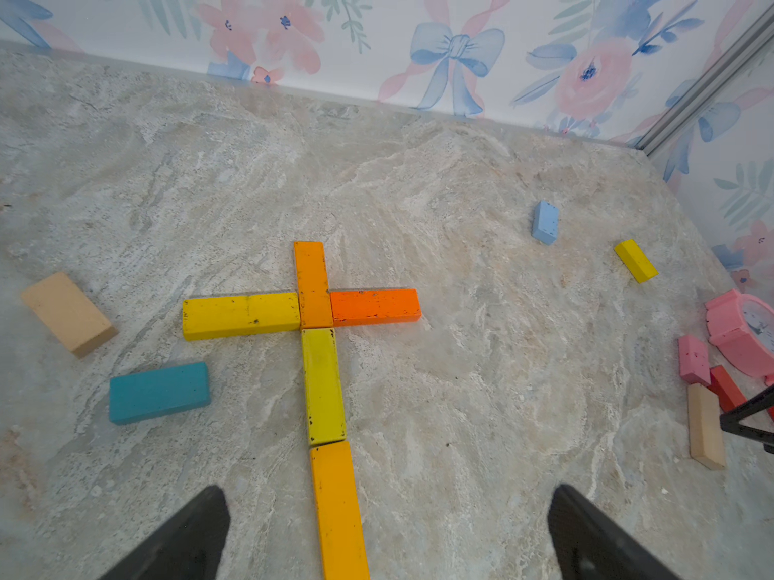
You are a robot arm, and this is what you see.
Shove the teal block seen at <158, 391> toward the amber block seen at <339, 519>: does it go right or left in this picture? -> right
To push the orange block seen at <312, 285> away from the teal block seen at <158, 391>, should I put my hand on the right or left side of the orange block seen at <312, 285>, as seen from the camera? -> left
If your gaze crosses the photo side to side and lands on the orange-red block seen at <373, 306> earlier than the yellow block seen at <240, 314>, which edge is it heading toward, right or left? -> left
